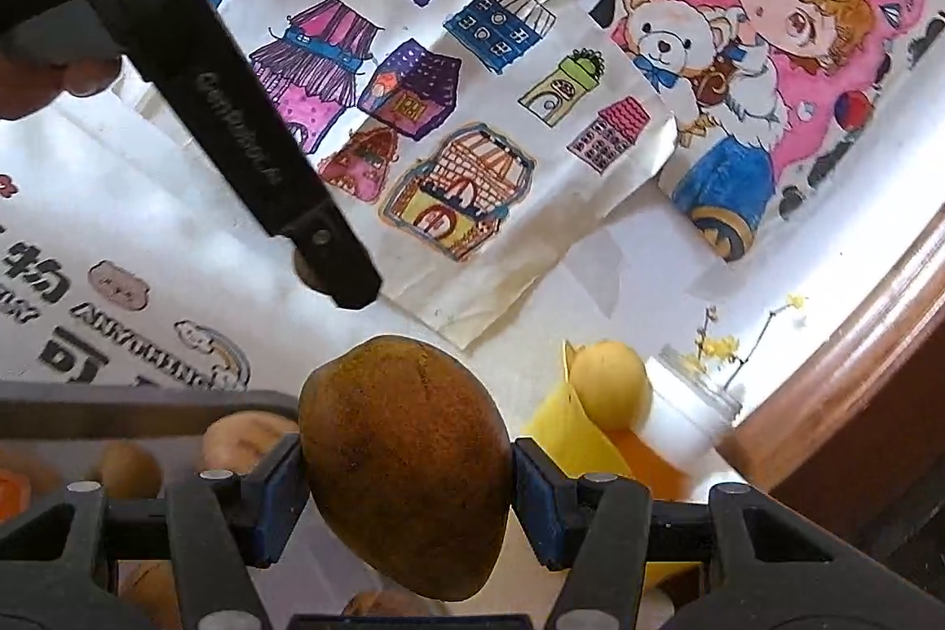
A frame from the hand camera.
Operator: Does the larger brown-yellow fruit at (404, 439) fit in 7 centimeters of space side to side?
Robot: Yes.
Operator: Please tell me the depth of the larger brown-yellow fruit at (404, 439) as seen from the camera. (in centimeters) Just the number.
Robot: 12.3
